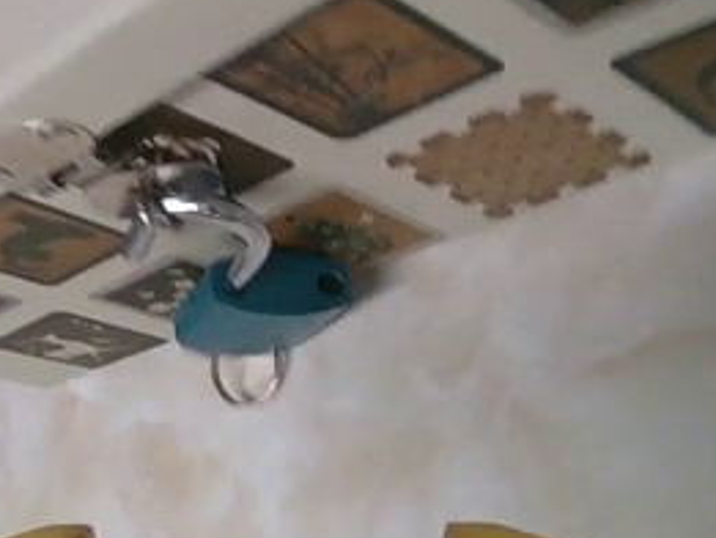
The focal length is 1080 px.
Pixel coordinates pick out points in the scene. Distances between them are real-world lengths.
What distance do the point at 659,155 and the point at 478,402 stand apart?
4.7 cm

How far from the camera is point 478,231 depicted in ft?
0.60

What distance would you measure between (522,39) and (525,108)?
18mm

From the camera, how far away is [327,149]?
6.03 inches

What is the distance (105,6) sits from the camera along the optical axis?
0.376 ft

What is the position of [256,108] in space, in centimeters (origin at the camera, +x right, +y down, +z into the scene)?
(-1.3, -2.1, 14.0)

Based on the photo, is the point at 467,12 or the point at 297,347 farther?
the point at 297,347

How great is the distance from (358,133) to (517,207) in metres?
0.04

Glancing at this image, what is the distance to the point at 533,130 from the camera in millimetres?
151

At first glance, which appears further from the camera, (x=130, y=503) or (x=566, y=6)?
(x=130, y=503)

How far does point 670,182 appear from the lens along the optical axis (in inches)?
6.30

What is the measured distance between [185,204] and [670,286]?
0.07m

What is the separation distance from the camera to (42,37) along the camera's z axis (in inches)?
4.84

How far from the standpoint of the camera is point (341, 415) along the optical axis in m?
0.19

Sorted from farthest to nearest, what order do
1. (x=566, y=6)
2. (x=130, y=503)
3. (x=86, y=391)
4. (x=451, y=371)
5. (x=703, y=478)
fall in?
(x=86, y=391) > (x=130, y=503) > (x=451, y=371) > (x=703, y=478) > (x=566, y=6)

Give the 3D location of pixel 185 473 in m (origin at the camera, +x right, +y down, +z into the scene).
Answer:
(-0.035, 0.040, 0.217)

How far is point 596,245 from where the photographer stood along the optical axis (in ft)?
0.54

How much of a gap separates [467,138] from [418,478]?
0.06m

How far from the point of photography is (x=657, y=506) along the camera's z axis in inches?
5.89

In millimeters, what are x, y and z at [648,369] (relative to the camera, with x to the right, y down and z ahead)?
(40, 14, 155)

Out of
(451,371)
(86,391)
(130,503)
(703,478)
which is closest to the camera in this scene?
(703,478)
